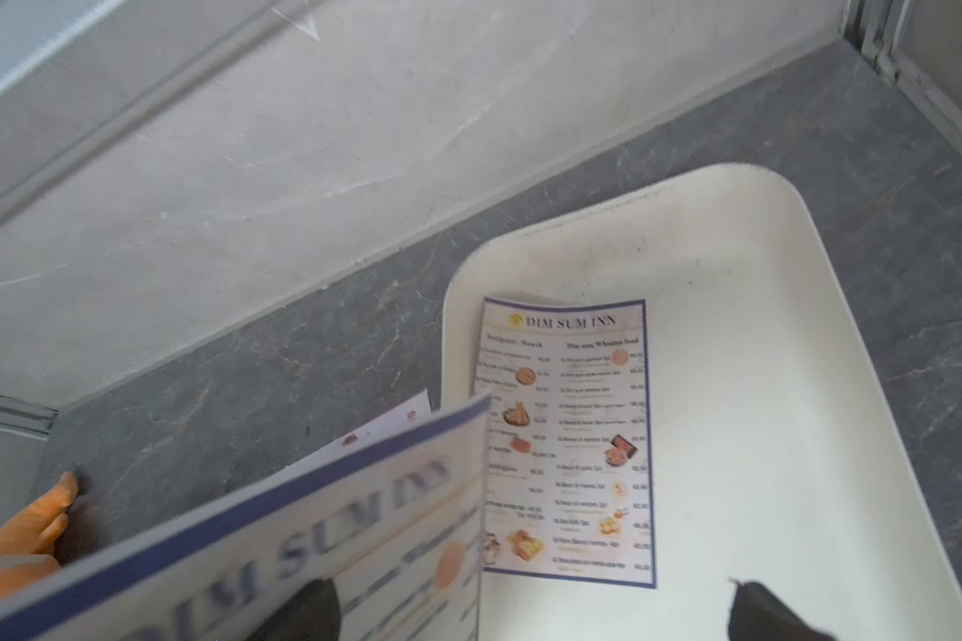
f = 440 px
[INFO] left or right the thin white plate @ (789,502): right
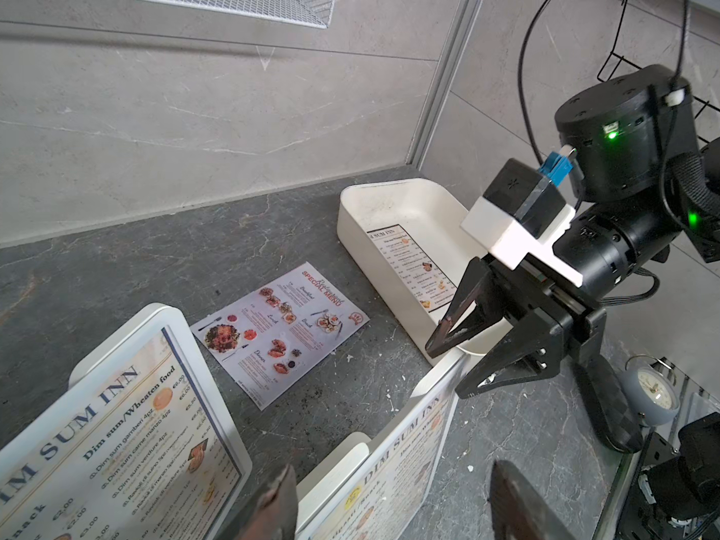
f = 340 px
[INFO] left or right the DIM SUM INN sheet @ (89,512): left
